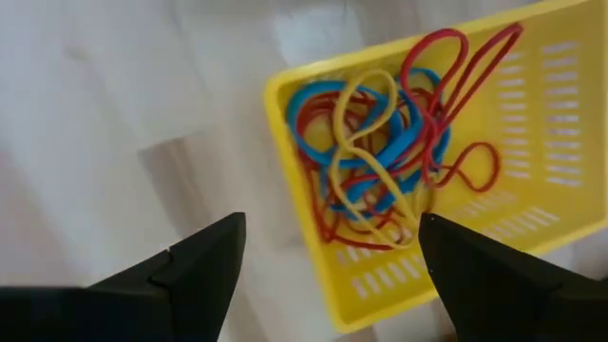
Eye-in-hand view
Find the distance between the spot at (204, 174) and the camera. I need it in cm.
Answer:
It's roughly 16.6 centimeters from the lens.
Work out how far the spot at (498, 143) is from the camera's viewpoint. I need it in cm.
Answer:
I'd say 19.3 centimeters.
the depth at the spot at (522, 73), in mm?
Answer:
Maybe 168 millimeters.
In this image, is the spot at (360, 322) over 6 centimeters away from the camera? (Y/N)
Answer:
Y
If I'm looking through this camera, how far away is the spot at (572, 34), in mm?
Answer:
About 142 millimeters from the camera.
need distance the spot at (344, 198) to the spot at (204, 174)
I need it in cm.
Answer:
Roughly 7.5 centimeters in a straight line.
